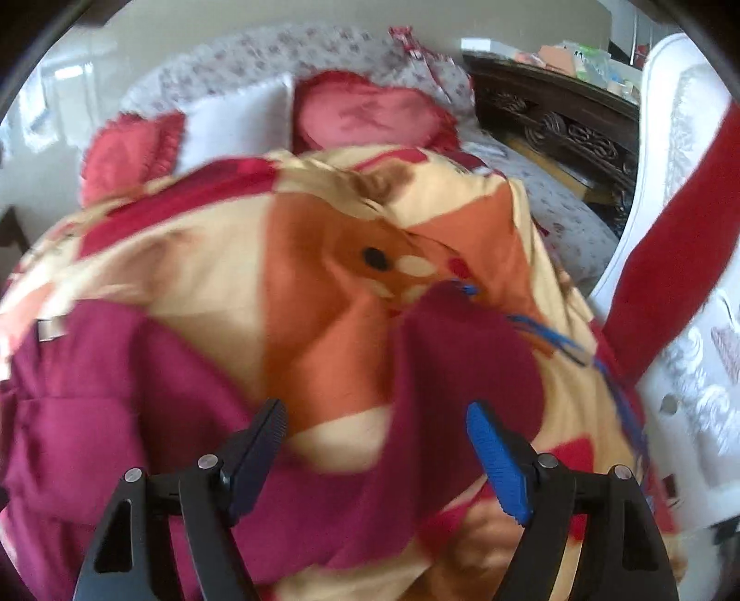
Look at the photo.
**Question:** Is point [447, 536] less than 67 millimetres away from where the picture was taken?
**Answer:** Nope

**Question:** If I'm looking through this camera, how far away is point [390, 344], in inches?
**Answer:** About 7.1 inches

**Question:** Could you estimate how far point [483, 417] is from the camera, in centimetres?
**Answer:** About 9.5 centimetres

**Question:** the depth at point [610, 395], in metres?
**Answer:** About 0.168 metres

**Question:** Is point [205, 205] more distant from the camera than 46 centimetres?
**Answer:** Nope

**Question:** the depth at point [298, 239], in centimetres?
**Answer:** About 21.0 centimetres

